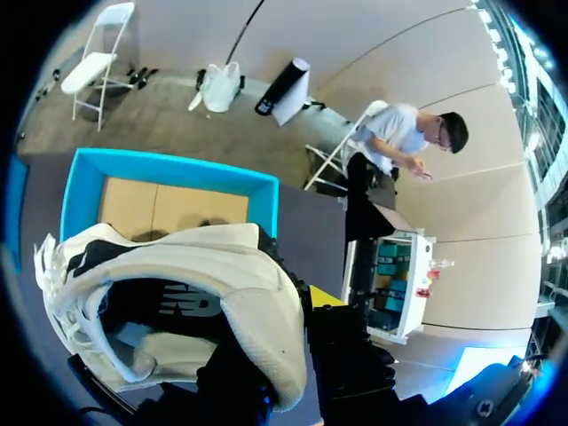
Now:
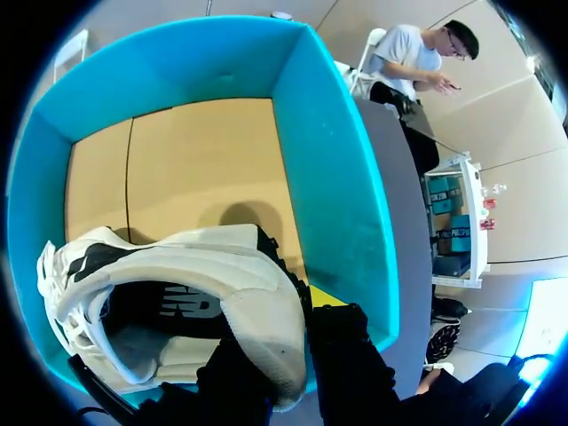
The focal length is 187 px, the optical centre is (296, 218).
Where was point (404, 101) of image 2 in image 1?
[374, 176]
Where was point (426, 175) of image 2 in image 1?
[381, 238]
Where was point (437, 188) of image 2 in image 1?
[386, 253]
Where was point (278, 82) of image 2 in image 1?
[254, 193]
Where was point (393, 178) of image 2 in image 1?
[318, 259]
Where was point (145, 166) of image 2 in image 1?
[165, 224]
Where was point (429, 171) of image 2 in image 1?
[385, 236]
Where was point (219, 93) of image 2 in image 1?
[217, 188]
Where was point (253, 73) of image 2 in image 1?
[240, 187]
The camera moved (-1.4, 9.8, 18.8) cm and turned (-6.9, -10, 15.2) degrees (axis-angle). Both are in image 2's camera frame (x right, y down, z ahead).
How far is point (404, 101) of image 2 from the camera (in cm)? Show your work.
In image 1: (374, 176)
Lens distortion: too large to triangulate
Depth by eye ~ 69.4 cm
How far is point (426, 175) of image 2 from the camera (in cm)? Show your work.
In image 1: (381, 238)
Lens distortion: too large to triangulate
Depth by eye ~ 104.5 cm
